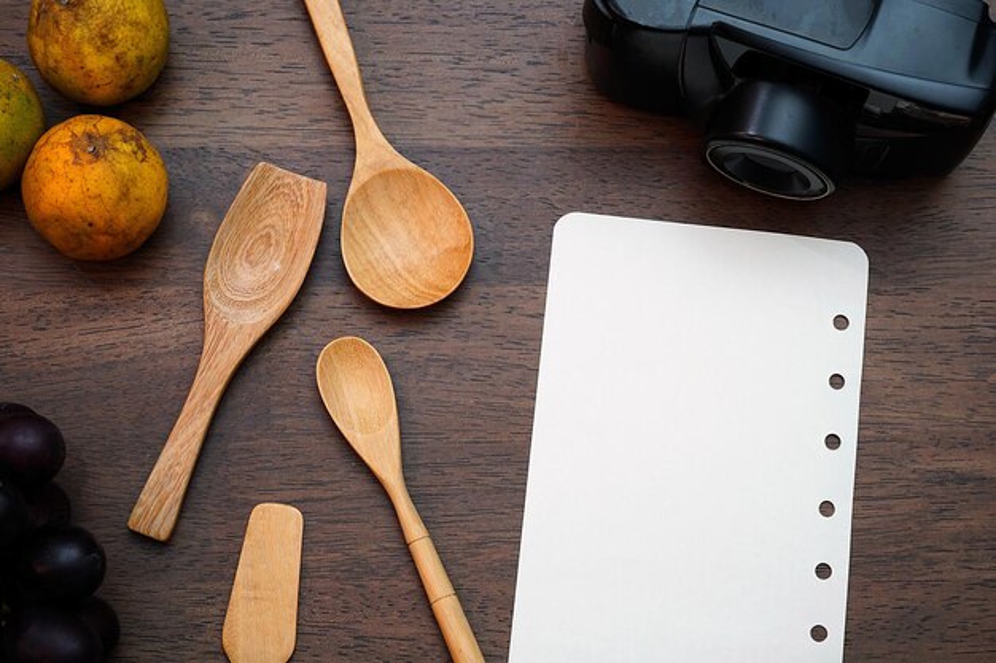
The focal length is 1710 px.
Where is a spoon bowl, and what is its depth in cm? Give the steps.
Position in the image: (406, 239)
Opposite edges: (379, 170), (430, 302)
Span in pixels = √((430 − 379)² + (302 − 170)²) = 142 px
Real span ≈ 4.7 cm
Distance from the camera = focal length × real span / span in pixels = 1710 × 4.7 / 142 = 56.6 cm
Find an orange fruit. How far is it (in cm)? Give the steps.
Position in the image: (94, 188)
Opposite edges: (43, 135), (145, 239)
Span in pixels = √((145 − 43)² + (239 − 135)²) = 146 px
Real span ≈ 4.5 cm
Distance from the camera = focal length × real span / span in pixels = 1710 × 4.5 / 146 = 52.7 cm
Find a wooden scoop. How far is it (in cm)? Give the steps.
Position in the image: (236, 317)
Opposite edges: (147, 533), (293, 174)
Span in pixels = √((293 − 147)² + (533 − 174)²) = 388 px
Real span ≈ 12.6 cm
Distance from the camera = focal length × real span / span in pixels = 1710 × 12.6 / 388 = 55.5 cm
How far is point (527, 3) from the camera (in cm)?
57.7
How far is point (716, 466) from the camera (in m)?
0.551
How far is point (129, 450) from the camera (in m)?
0.549
